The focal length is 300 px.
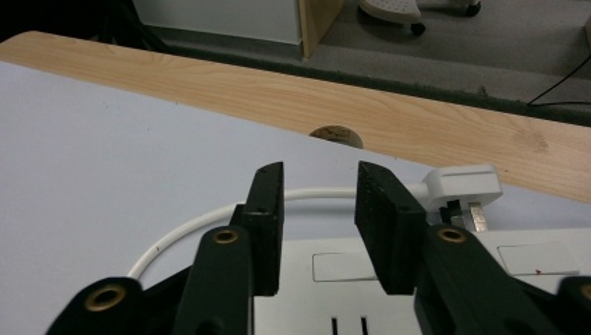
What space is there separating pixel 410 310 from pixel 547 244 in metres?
0.07

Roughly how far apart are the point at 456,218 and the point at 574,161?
0.467 ft

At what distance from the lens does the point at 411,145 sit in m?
0.25

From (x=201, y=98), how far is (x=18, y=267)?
0.20 m

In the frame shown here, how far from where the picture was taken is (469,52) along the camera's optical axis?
138.1 cm

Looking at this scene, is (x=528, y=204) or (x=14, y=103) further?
(x=14, y=103)

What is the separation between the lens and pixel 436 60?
1.36 m

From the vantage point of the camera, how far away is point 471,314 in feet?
0.16

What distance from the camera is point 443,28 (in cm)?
153.0

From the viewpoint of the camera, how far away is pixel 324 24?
5.071ft

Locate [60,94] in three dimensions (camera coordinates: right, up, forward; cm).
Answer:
(-24.9, 7.7, 31.9)

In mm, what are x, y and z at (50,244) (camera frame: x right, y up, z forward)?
(-163, -52, 201)

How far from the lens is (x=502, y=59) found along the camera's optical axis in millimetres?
1323

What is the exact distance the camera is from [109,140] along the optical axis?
26.3cm

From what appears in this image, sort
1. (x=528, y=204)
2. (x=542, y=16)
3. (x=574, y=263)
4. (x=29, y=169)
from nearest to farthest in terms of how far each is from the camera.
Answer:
(x=574, y=263)
(x=528, y=204)
(x=29, y=169)
(x=542, y=16)

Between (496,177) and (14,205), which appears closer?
(496,177)

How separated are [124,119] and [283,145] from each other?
0.16m
